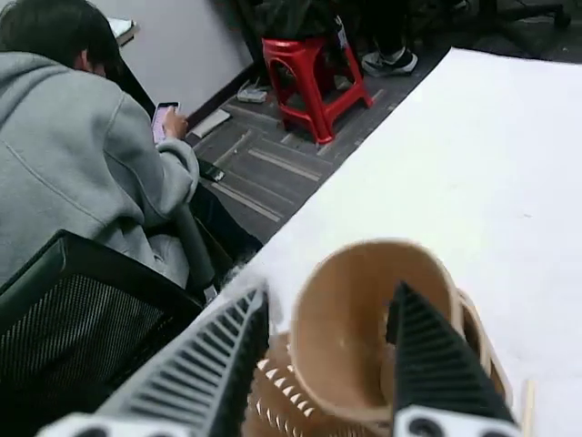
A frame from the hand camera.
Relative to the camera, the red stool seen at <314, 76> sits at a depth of 1.71 metres.
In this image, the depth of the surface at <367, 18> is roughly 1.91 metres.
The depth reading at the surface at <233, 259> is 1.06 metres.
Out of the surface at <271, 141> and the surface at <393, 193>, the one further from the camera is the surface at <271, 141>.
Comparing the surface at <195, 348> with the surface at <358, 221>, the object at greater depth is the surface at <358, 221>.
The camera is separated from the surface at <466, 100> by 0.56 metres.
